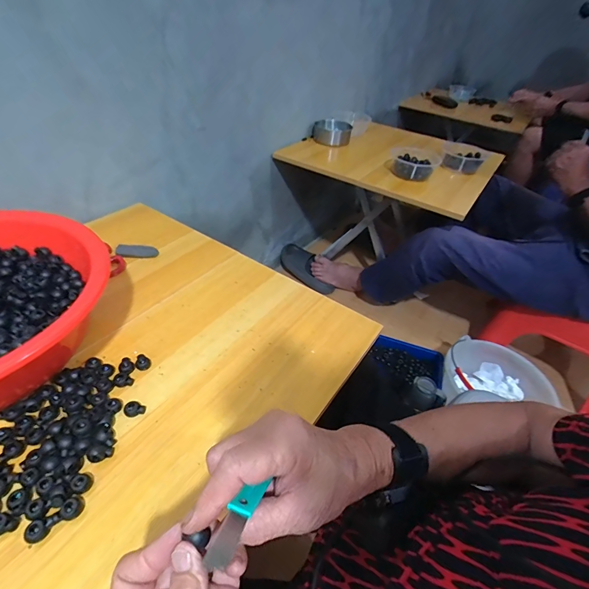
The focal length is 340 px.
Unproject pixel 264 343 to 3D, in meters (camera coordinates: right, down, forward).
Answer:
(-0.043, 0.070, 0.496)

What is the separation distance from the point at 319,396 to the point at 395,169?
813 millimetres

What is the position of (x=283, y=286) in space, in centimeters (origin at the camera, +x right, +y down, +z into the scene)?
(-2.0, -1.4, 59.2)

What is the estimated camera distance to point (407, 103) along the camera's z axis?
1.890 metres

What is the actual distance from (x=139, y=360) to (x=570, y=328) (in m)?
1.071

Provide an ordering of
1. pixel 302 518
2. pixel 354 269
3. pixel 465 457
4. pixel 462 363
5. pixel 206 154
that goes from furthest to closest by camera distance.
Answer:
pixel 354 269, pixel 462 363, pixel 206 154, pixel 465 457, pixel 302 518

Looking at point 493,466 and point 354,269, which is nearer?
point 493,466

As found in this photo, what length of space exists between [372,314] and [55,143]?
1.088 metres

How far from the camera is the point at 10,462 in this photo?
1.126 feet

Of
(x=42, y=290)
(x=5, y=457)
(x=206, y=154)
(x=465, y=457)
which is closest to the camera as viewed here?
(x=465, y=457)

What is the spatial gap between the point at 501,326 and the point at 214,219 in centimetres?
92.4

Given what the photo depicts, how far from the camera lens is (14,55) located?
0.511 metres

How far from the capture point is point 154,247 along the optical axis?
2.096ft

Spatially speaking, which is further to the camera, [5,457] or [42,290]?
[42,290]

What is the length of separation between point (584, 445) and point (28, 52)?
2.756 feet

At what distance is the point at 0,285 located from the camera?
1.513 ft

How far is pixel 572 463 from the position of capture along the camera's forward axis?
0.913 feet

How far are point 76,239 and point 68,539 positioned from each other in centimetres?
34.8

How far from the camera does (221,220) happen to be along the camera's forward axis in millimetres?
1050

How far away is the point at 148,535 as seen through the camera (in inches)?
12.08

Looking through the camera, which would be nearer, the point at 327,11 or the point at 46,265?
the point at 46,265

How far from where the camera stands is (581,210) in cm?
86.5

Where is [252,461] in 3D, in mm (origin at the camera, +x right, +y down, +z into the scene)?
(-27, 105, 216)
